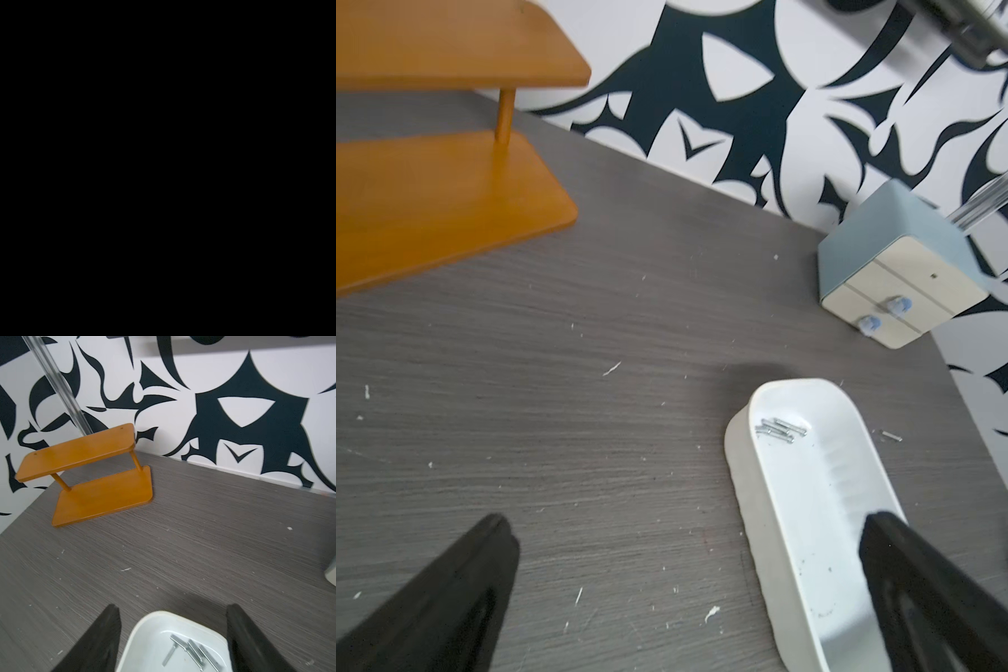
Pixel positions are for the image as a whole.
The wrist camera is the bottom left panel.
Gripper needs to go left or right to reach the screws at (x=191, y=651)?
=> The answer is right.
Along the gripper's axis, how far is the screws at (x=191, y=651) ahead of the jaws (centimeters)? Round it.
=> About 11 cm.
